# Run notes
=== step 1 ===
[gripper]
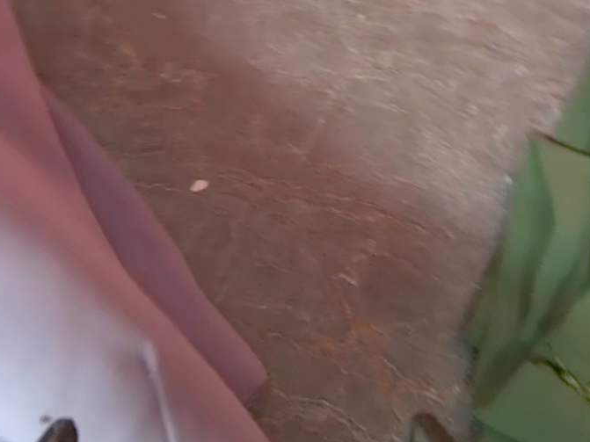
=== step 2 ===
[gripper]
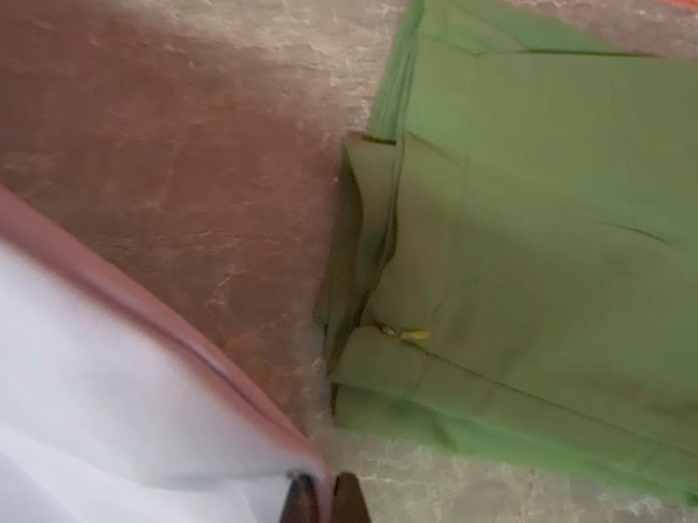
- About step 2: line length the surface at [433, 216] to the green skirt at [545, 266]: 6.1 cm
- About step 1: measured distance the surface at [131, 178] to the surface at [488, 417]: 17.9 cm
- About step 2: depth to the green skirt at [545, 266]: 24.6 cm
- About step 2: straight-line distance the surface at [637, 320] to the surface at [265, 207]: 19.7 cm
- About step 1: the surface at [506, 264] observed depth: 27.9 cm
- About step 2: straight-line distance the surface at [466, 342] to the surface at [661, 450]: 10.0 cm
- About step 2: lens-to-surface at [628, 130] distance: 27.5 cm
